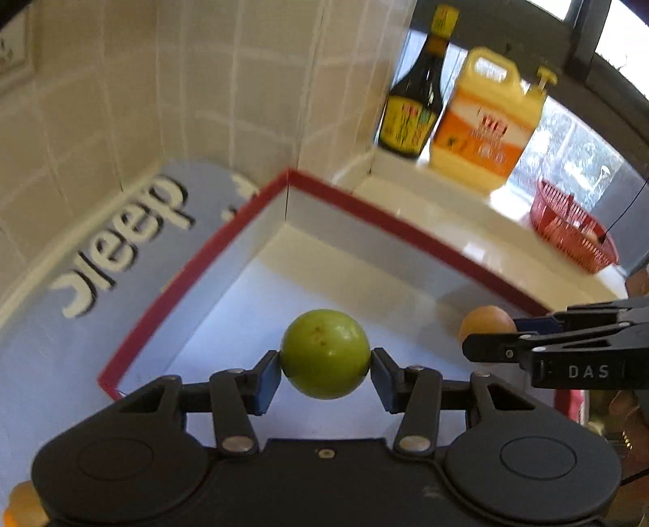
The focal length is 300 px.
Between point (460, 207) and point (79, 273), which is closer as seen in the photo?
point (79, 273)

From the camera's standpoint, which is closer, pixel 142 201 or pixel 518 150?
pixel 142 201

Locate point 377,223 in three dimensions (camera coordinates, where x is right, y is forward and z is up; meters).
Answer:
(0.044, 0.247, 0.047)

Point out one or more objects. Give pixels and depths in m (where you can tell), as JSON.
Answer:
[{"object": "green fruit", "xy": [325, 353], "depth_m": 0.126}, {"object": "red mesh basket", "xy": [572, 227]}, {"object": "red-rimmed box", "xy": [410, 231], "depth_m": 0.237}]

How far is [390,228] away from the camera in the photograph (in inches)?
9.60

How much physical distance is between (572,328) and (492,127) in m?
0.34

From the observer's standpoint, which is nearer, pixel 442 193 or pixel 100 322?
pixel 100 322

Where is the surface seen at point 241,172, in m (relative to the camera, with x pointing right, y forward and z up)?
(-0.089, 0.298, 0.114)

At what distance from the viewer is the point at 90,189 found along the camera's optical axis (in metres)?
0.24

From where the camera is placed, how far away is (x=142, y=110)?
25.6 centimetres

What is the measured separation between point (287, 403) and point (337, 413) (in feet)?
0.12

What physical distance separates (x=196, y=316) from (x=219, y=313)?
23 millimetres

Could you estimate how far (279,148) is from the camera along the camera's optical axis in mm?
259

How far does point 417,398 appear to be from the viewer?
79 millimetres

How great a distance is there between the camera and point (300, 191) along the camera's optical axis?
25.9 centimetres

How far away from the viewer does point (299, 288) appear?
0.26m

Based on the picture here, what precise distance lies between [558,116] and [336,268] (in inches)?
19.22

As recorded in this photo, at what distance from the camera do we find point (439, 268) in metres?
0.25
